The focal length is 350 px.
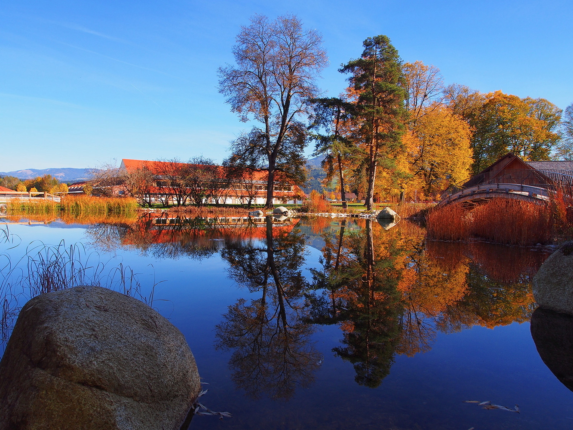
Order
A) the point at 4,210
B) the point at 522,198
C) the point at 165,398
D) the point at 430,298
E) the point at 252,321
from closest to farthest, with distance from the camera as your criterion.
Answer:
the point at 165,398, the point at 252,321, the point at 430,298, the point at 522,198, the point at 4,210

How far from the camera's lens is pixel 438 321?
16.3ft

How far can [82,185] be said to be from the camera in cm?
4862

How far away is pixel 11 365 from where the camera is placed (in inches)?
89.0

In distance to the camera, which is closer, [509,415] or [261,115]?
[509,415]

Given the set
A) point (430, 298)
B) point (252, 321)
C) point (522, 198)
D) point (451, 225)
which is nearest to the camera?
point (252, 321)

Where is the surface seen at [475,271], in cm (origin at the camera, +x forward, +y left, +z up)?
(809, -437, -131)

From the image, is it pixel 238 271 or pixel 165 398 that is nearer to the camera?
pixel 165 398

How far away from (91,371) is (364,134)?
27.7 m

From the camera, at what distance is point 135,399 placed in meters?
2.30

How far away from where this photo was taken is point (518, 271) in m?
8.17

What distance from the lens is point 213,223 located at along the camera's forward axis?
20969 millimetres

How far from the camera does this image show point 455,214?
13.5m

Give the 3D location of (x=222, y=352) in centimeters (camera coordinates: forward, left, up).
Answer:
(386, 70, -152)

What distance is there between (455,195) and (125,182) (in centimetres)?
2593

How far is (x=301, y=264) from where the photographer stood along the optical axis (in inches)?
347

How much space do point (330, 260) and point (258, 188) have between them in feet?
98.9

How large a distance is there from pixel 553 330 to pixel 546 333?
159 mm

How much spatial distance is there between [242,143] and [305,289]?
26.1m

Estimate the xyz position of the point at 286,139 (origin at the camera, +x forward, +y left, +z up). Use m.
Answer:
(31.58, 0.04, 6.85)

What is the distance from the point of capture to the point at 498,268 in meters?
8.48

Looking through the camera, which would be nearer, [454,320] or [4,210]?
[454,320]

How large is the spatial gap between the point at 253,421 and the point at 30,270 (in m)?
6.56
